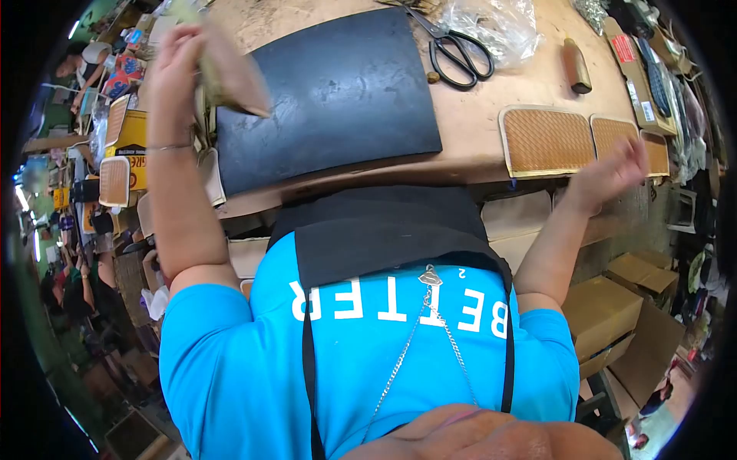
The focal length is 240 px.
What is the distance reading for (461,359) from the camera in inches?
7.06

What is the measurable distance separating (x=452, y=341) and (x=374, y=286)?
0.294ft

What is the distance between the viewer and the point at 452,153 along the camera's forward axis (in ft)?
1.131

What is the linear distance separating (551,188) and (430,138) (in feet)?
1.460

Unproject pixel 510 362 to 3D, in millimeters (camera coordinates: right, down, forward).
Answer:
(124, 124, 163)

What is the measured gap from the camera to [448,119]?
0.338m

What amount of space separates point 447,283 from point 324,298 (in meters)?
0.116

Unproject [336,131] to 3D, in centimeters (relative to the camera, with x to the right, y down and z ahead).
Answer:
(-6.2, -15.1, 34.9)

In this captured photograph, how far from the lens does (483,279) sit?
223 millimetres

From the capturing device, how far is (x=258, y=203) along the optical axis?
1.448 ft

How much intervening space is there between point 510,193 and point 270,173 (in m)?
0.570

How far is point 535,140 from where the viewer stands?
318 millimetres

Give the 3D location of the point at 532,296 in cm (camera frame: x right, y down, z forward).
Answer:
(26.5, 11.7, 32.2)

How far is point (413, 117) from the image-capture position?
33.0cm

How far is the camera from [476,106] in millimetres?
327

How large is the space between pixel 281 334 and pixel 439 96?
1.282ft

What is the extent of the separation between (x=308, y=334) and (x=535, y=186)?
2.105ft

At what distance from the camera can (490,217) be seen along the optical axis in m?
0.549
